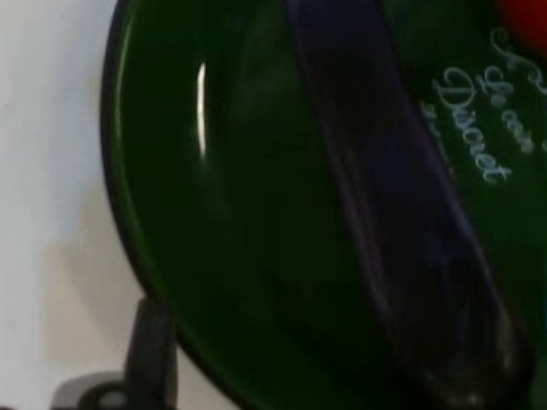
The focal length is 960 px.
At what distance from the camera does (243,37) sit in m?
0.318

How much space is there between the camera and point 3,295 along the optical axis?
1.078 ft

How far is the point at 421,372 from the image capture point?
0.281 meters

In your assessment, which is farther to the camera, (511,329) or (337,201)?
(337,201)

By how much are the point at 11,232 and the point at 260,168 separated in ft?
0.295

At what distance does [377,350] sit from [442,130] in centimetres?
7.3

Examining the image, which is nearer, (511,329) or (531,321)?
(511,329)

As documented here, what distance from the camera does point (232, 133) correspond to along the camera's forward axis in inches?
12.51

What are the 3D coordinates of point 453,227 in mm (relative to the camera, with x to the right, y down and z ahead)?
(51, 6, 281)

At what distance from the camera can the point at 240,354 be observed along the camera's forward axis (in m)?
0.294

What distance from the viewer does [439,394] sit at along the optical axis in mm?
281

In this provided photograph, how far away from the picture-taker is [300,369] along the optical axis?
0.303 metres

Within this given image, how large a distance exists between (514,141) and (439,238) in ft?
0.167

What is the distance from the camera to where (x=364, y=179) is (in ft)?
0.935

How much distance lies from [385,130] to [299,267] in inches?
2.21

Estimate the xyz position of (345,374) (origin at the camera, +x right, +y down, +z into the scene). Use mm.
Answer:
(22, 52, 306)

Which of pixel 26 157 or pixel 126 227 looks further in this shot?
pixel 26 157

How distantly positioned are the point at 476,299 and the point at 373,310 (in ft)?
0.096

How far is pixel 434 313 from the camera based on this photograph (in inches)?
11.03

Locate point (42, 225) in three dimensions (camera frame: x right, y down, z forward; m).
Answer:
(-0.080, 0.007, 0.329)

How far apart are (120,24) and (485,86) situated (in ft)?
0.386
